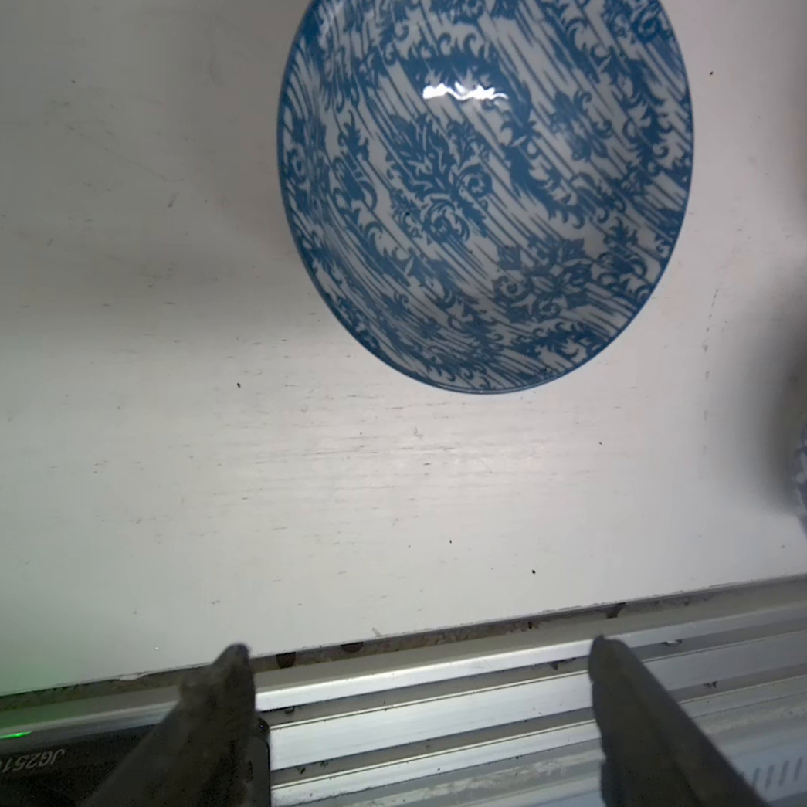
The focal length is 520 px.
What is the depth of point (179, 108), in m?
0.166
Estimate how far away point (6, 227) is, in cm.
16.1
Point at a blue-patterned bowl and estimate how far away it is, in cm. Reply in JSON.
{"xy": [483, 147], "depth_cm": 18.3}
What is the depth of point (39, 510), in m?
0.181
